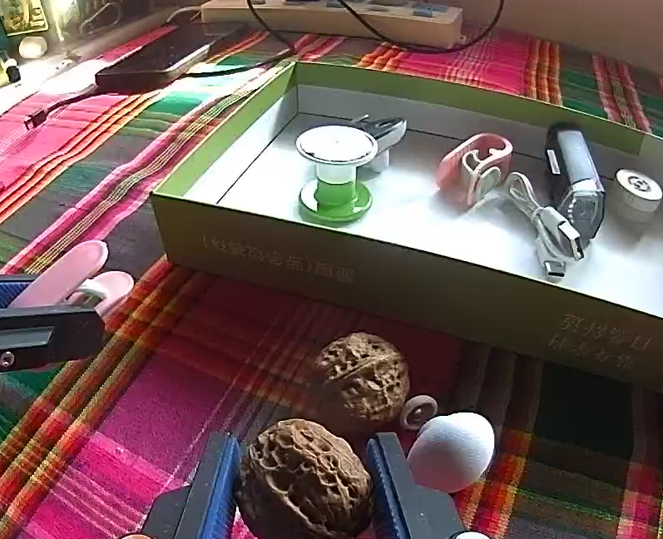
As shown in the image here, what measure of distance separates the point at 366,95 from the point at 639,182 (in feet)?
0.511

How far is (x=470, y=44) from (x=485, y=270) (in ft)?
1.181

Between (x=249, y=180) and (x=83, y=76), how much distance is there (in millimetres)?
263

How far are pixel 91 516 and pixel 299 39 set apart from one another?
1.385 ft

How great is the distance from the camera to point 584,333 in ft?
0.507

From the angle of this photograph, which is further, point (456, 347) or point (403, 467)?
point (456, 347)

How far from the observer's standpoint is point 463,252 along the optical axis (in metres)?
0.211

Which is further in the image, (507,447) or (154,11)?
(154,11)

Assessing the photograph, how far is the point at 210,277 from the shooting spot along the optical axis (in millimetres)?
200

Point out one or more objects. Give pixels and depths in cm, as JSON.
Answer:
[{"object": "green-and-white spool", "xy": [334, 175], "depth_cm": 21.4}, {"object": "power strip", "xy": [334, 12], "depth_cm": 43.1}, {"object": "brown walnut", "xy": [304, 487], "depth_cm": 9.5}, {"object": "shallow green box", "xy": [423, 294], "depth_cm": 16.9}, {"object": "dark phone", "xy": [157, 62], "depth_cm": 36.5}]

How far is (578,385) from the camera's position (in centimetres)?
16.1

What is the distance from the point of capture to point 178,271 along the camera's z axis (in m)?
0.203

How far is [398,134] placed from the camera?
24.1 cm

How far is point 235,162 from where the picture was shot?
0.789ft

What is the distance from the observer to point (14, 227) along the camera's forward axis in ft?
0.768

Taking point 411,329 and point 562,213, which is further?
point 562,213

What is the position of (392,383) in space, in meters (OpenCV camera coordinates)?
(0.017, 0.032, 0.142)

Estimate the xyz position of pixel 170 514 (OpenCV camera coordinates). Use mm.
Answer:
(-30, 45, 84)
